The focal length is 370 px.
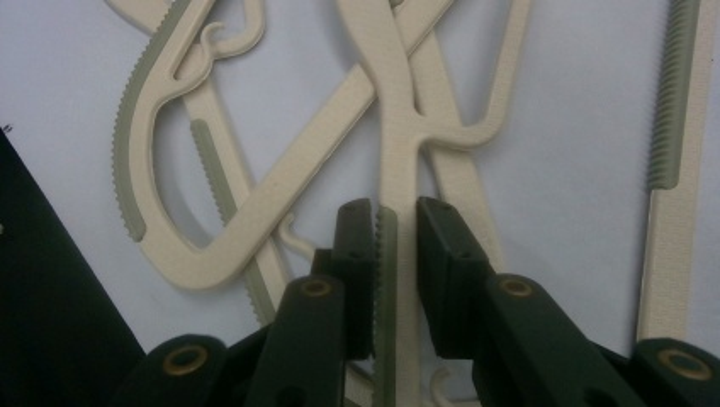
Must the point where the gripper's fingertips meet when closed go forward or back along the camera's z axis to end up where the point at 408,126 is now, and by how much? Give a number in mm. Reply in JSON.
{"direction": "back", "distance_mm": 20}

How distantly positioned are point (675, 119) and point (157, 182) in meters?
0.166

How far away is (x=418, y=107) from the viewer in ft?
0.318

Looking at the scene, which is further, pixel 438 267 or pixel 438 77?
pixel 438 77

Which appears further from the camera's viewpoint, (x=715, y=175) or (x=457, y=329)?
(x=715, y=175)

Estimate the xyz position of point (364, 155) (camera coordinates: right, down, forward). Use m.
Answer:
(0.002, -0.016, 0.119)

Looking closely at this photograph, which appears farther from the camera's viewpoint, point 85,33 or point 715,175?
point 85,33

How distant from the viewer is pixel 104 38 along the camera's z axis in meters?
0.137

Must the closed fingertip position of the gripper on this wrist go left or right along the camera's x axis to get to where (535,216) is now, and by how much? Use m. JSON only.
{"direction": "right", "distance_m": 0.044}

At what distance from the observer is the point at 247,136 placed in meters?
0.124

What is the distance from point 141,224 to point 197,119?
0.126 feet

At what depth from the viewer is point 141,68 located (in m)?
0.124

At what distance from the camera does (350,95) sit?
0.105m

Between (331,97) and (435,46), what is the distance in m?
0.035

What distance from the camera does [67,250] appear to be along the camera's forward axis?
121mm

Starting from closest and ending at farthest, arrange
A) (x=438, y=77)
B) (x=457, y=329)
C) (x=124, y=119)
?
1. (x=457, y=329)
2. (x=438, y=77)
3. (x=124, y=119)

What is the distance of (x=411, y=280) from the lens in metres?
0.086

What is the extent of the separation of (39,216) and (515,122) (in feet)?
0.525

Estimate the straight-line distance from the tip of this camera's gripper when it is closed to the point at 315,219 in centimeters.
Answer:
2.3

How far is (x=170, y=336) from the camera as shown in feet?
0.368

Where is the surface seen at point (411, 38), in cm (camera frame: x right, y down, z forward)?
(1.4, -4.4, 9.9)

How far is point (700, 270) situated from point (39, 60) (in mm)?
230

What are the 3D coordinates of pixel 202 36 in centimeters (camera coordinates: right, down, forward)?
(-5.5, -5.9, 12.8)

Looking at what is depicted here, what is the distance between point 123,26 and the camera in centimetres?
13.7

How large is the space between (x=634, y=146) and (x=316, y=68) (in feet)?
0.343

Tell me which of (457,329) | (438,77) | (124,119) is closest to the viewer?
(457,329)

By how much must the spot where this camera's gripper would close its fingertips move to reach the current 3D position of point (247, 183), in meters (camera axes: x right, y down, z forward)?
(-0.044, -0.013, 0.004)
